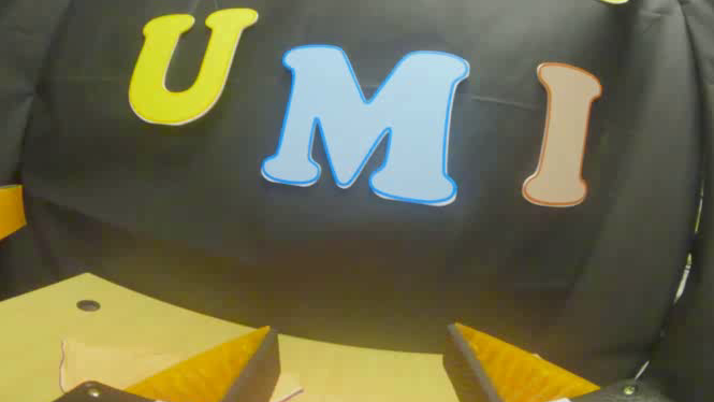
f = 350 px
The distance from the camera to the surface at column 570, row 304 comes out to 59.0 centimetres.
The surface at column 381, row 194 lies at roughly 58.8 centimetres from the camera.
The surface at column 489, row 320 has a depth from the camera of 61.4 centimetres.
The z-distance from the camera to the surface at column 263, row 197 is 61.2 centimetres.
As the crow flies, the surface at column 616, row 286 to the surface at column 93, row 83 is 131.6 centimetres.
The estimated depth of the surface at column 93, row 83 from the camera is 61.6 centimetres.
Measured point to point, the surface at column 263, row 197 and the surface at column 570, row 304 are 67.0 centimetres apart.
